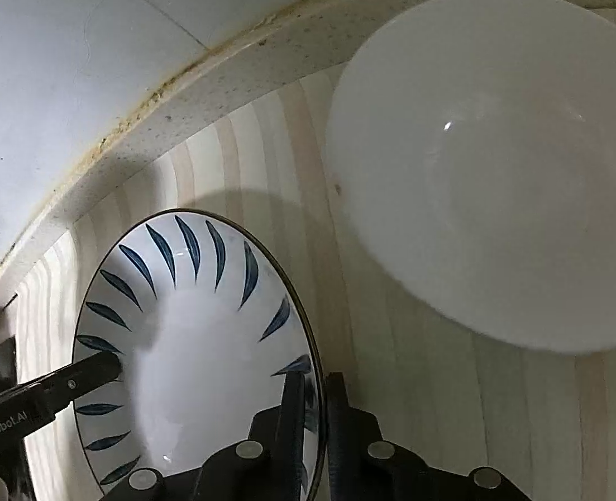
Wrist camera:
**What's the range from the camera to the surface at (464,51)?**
10.5 cm from the camera.

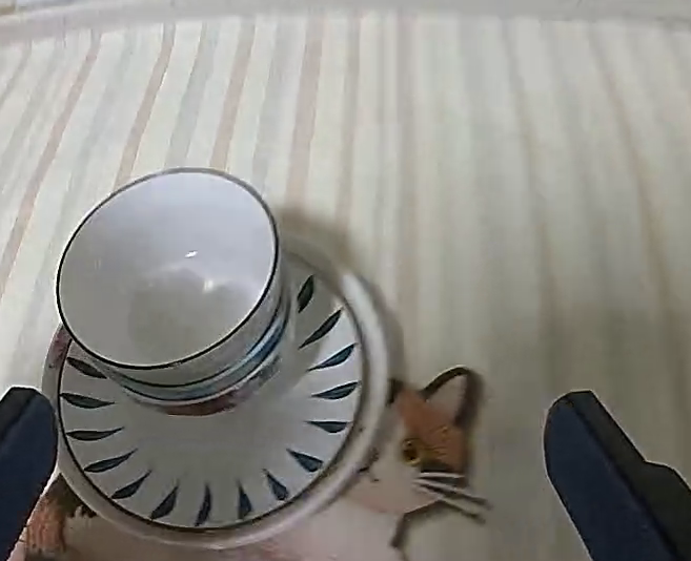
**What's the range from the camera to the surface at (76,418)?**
35.1 cm from the camera.

